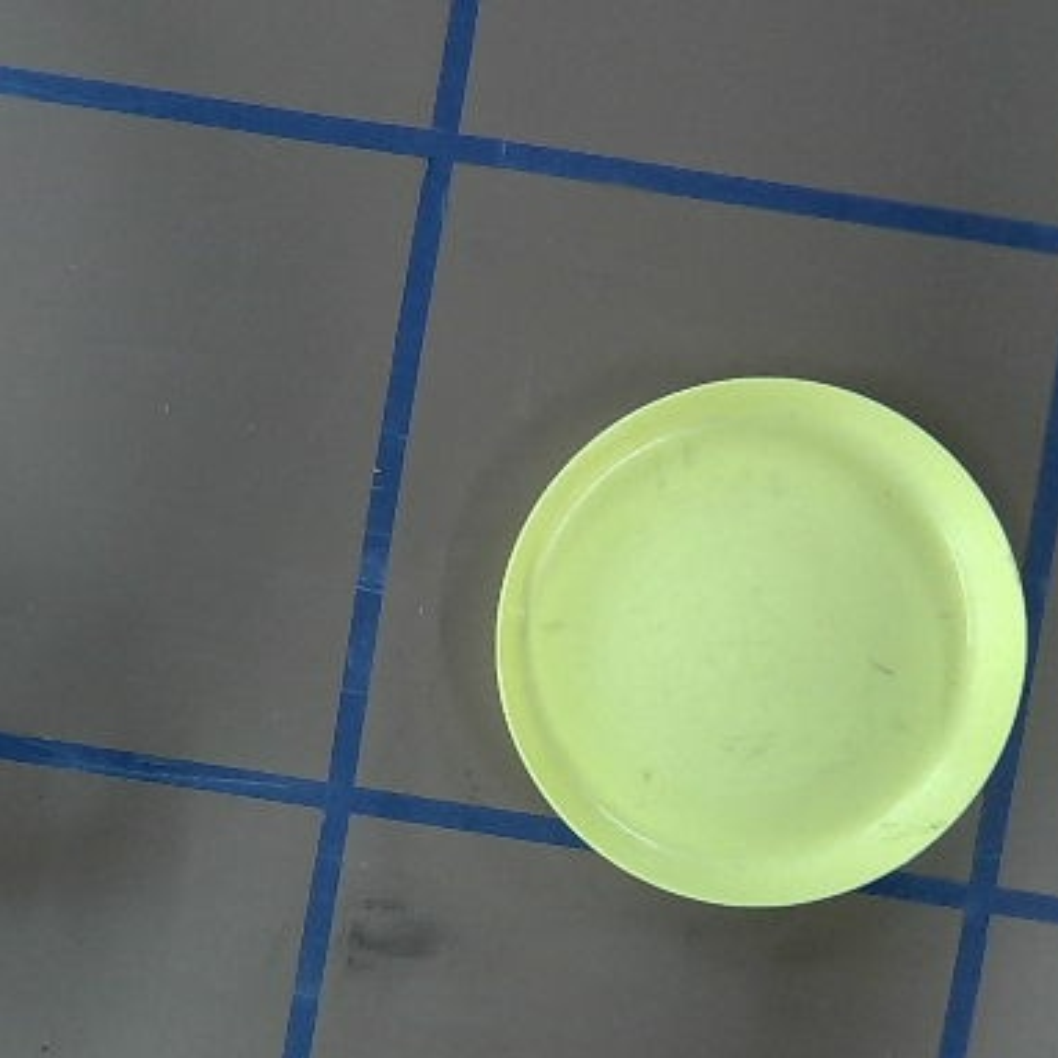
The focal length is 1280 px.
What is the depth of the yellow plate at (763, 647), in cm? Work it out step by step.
Actual size: about 18.5 cm
Edges: (498, 642), (1026, 642)
Apparent size = 1026 - 498 = 528 px
Depth = focal length * actual size / apparent size = 1280 * 18.5 / 528 = 44.8 cm
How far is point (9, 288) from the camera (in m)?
0.46
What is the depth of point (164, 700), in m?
0.47
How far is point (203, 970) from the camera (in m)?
0.47
